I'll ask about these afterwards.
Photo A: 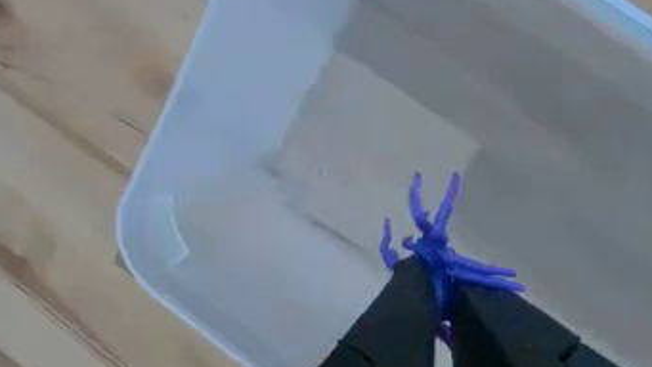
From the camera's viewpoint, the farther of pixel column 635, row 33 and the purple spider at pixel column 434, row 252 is pixel column 635, row 33.
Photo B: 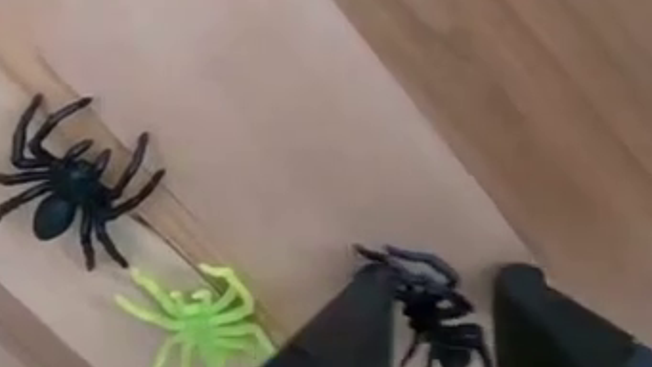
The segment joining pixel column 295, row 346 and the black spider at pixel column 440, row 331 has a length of 4.5cm.
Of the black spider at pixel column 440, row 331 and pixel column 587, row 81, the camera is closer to pixel column 587, row 81.
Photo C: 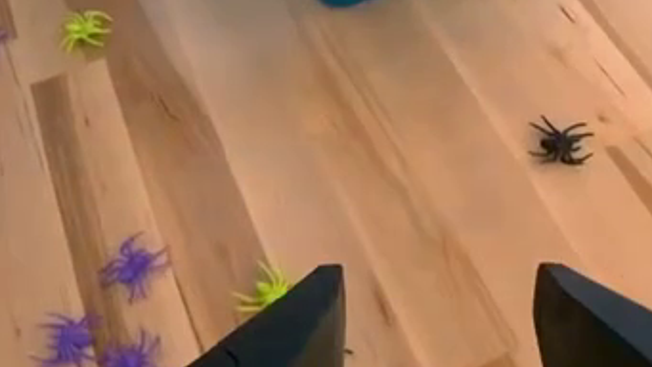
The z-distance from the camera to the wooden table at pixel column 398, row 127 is 33.1cm.
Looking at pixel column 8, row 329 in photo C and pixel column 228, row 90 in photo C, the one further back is pixel column 228, row 90 in photo C.
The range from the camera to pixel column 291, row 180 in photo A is 22.6cm.
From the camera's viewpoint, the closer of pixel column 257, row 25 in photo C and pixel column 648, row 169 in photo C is pixel column 648, row 169 in photo C.
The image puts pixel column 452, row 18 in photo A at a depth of 18.7cm.
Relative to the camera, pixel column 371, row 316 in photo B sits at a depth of 8.2cm.
